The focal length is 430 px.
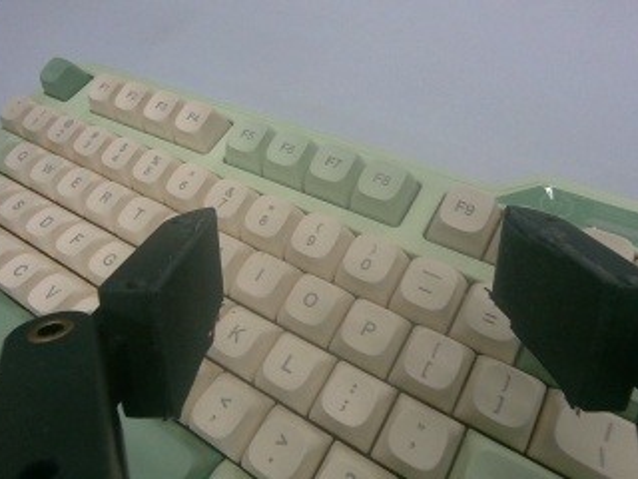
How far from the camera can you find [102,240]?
6.12 inches

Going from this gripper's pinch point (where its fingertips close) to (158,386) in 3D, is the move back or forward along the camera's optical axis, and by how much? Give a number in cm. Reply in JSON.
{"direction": "back", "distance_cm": 4.4}

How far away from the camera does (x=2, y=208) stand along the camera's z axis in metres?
0.172

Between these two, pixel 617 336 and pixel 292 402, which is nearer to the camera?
pixel 617 336

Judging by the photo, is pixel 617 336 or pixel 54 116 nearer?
pixel 617 336

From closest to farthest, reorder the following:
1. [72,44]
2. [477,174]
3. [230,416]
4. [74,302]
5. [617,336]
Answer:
1. [617,336]
2. [230,416]
3. [74,302]
4. [477,174]
5. [72,44]

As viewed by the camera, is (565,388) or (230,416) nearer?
(565,388)

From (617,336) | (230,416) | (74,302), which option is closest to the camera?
(617,336)

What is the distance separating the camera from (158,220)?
0.155 metres

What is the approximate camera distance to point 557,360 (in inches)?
3.01

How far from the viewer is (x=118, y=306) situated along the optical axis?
66 mm

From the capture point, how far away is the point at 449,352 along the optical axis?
0.368ft

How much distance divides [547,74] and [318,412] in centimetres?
20.5

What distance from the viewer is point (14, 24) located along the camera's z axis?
0.345 meters

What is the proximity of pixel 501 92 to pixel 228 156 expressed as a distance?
5.60 inches

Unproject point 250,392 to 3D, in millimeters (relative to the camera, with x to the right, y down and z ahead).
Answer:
(-19, 41, 118)

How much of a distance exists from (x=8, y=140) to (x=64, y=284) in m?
0.094

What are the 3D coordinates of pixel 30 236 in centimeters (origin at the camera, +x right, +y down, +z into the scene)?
(-10.8, -0.1, 16.4)

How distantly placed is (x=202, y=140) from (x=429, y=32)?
162mm

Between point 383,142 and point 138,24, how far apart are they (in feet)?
0.732

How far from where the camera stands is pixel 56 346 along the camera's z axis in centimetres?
6.2

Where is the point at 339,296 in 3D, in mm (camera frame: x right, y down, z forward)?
(6, 16, 126)

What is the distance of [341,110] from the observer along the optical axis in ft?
0.743

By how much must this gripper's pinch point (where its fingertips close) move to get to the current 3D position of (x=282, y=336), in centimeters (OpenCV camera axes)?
(-2.2, 2.1, 1.3)

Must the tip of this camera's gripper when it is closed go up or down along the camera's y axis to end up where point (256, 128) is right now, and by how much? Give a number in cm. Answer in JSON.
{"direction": "up", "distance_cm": 4.9}

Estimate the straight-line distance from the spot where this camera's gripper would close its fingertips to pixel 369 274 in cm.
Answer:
1.5

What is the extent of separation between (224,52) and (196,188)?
0.157 meters
